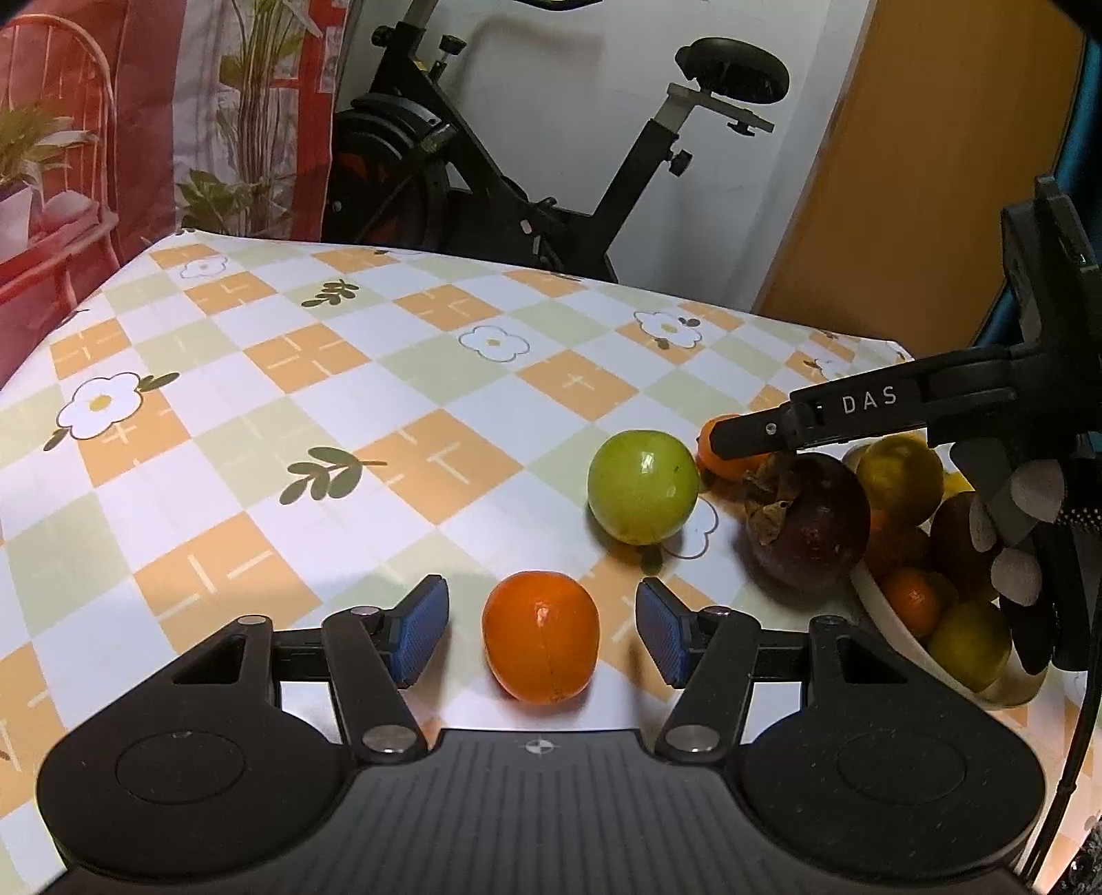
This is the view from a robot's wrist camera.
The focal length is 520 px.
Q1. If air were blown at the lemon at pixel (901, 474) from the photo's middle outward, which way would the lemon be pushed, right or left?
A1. Right.

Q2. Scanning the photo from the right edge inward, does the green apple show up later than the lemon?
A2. Yes.

